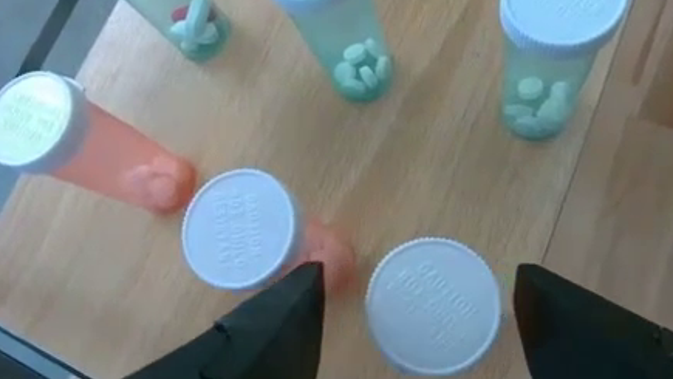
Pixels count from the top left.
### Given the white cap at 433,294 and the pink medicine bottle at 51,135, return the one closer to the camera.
white cap

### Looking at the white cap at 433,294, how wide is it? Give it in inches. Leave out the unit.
1.0

